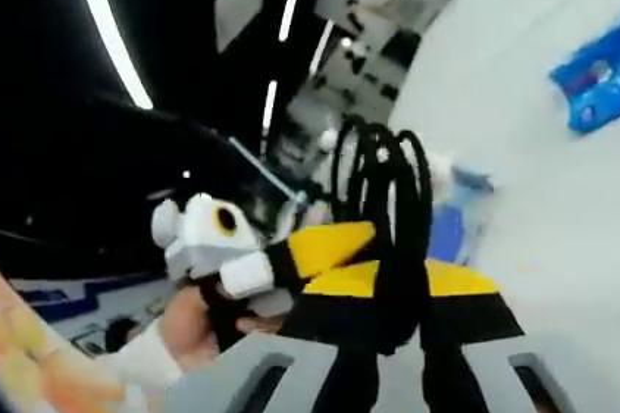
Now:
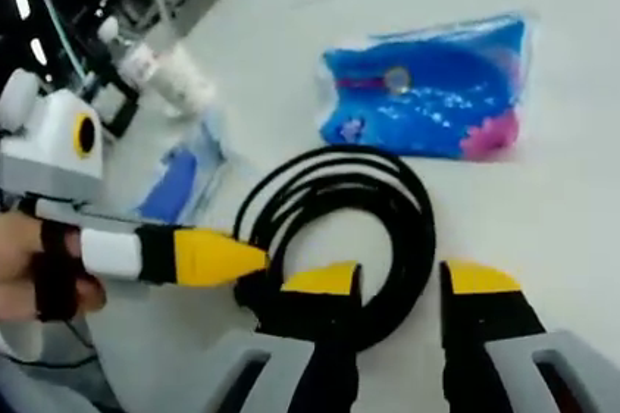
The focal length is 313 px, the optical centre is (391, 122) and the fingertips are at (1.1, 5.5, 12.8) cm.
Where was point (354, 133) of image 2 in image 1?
[590, 115]
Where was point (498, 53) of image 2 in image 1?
out of view
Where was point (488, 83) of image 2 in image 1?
out of view
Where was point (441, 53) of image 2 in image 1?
[618, 36]
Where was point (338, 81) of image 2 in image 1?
[563, 89]
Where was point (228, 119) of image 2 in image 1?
[478, 168]
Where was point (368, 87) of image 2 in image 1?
[583, 83]
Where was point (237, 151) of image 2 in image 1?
[501, 182]
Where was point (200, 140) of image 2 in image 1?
[458, 193]
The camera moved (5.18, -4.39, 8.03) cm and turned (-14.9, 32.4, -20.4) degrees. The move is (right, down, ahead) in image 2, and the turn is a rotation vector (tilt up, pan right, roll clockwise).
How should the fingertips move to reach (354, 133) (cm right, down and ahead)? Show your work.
Same point in image 1: (590, 115)
Lens distortion: too large to triangulate
Estimated depth ~ 19.7 cm
Right of the camera = (x - centre x) * depth / focal length = (354 - 391) * 19.7 / 313 = -2.3 cm
Down from the camera = (y - centre y) * depth / focal length = (133 - 122) * 19.7 / 313 = 0.7 cm
From the fingertips = (right, down, depth) - fingertips = (-2.3, 0.7, 19.7) - (1.1, 5.5, 12.8) = (-3.4, -4.8, 6.9) cm
Between the fingers? no
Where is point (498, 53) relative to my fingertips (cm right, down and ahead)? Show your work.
Same point in image 1: out of view, so can't triangulate
Estimated depth ~ 16.1 cm
Right of the camera ~ 5.9 cm
Down from the camera ~ -3.8 cm
From the fingertips = (right, down, depth) - fingertips = (5.9, -3.8, 16.1) - (1.1, 5.5, 12.8) = (4.8, -9.3, 3.3) cm
Between the fingers? no
